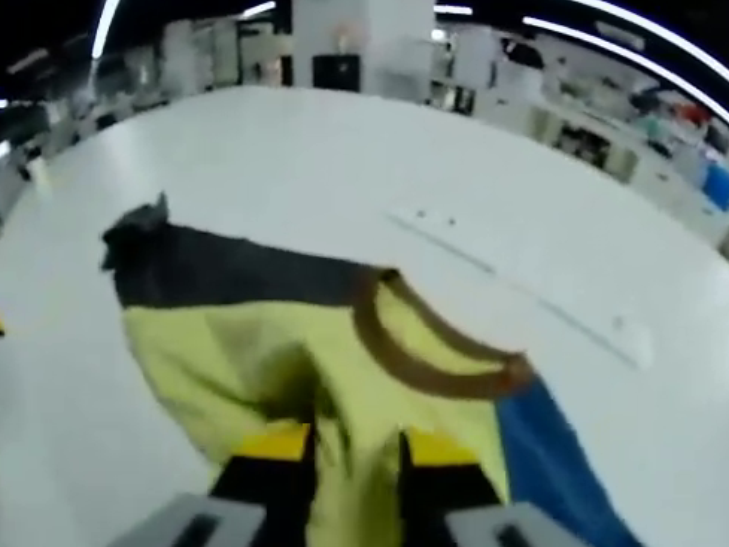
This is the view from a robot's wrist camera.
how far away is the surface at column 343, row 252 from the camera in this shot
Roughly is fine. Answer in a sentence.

From the lens, the surface at column 343, row 252 is about 29 cm away.

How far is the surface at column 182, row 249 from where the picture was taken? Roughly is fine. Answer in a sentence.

The camera sees the surface at column 182, row 249 at a depth of 27 cm.

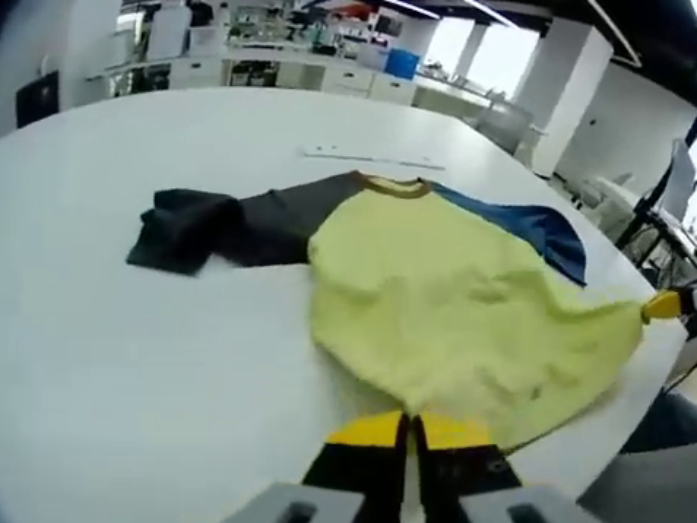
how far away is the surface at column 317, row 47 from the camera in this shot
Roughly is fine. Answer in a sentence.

From the lens, the surface at column 317, row 47 is about 466 cm away.

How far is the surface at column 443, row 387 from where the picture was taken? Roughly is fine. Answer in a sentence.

The camera sees the surface at column 443, row 387 at a depth of 20 cm.

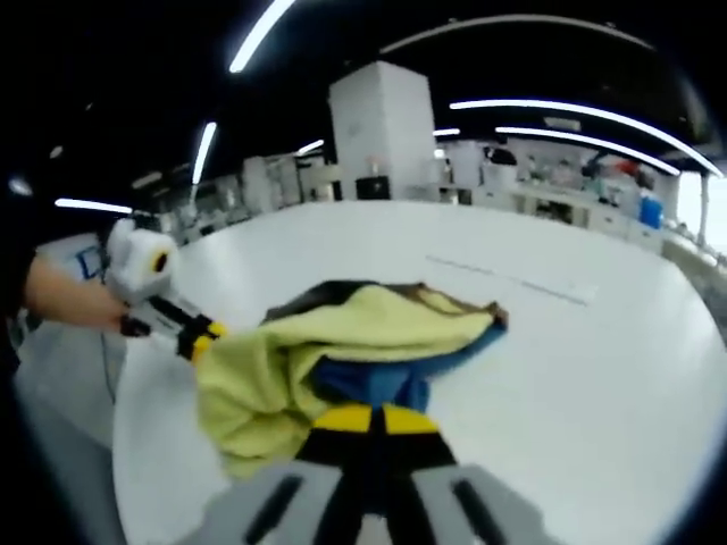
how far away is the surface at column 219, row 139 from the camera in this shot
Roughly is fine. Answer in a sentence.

From the lens, the surface at column 219, row 139 is about 341 cm away.

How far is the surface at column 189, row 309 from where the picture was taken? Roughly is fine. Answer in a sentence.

The camera sees the surface at column 189, row 309 at a depth of 23 cm.

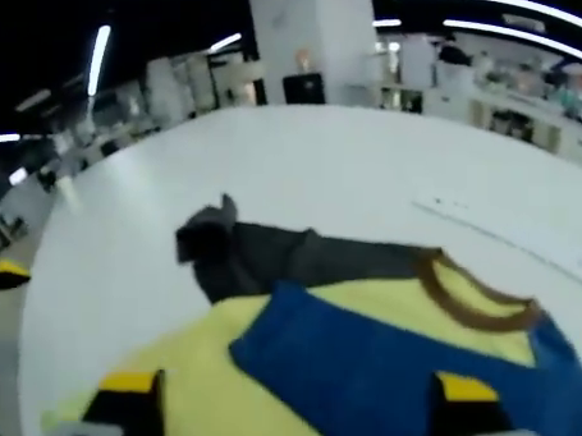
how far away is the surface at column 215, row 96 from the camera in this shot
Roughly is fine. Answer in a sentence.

From the lens, the surface at column 215, row 96 is about 557 cm away.

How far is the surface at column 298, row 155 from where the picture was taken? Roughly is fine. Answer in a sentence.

The camera sees the surface at column 298, row 155 at a depth of 59 cm.

